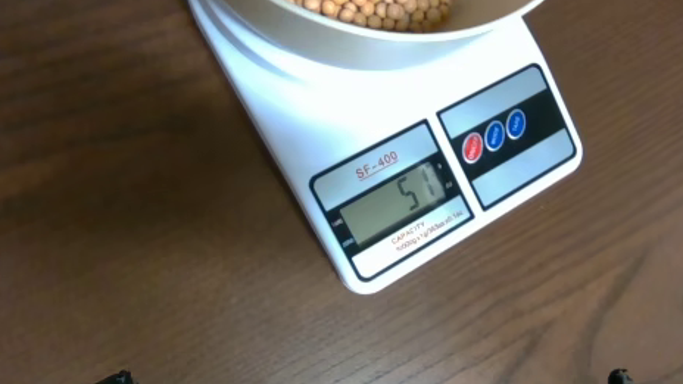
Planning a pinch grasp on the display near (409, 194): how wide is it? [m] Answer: 0.020 metres
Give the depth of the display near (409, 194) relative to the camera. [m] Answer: 0.231 metres
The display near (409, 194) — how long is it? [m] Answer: 0.051 metres
